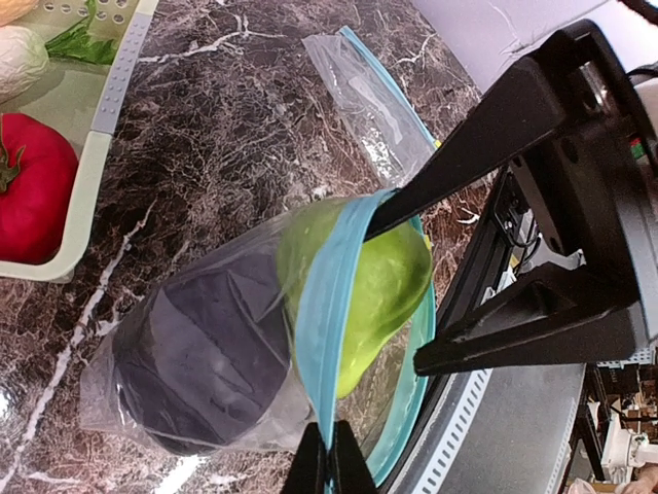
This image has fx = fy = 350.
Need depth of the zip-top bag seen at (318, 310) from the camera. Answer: 0.088 metres
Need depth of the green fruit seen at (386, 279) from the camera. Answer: 0.130 metres
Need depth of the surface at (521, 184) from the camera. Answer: 0.132 metres
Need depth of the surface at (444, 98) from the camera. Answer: 0.457 metres
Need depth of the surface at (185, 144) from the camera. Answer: 0.233 metres
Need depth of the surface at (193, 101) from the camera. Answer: 0.243 metres
